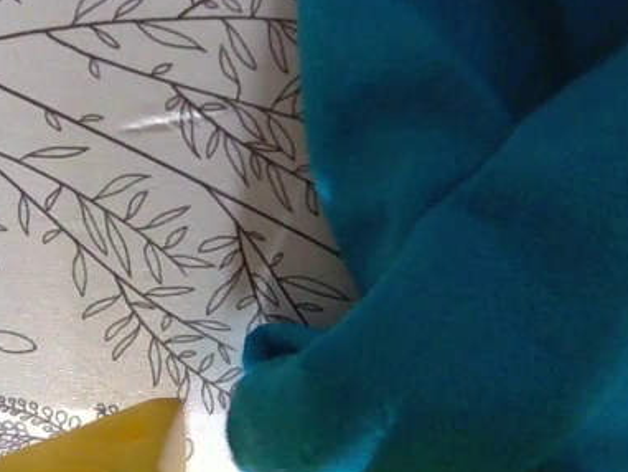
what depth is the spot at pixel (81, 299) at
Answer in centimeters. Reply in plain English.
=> Looking through the camera, the spot at pixel (81, 299) is about 9.3 cm away.
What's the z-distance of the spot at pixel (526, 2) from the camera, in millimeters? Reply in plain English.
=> The z-distance from the camera to the spot at pixel (526, 2) is 77 mm.
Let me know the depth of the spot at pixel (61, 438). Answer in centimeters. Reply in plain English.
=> Relative to the camera, the spot at pixel (61, 438) sits at a depth of 7.7 cm.
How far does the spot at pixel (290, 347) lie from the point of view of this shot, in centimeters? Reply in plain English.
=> Along the camera's viewing axis, the spot at pixel (290, 347) is 9.2 cm out.
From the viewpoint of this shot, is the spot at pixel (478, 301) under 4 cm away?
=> no
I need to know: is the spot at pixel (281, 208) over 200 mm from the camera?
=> no
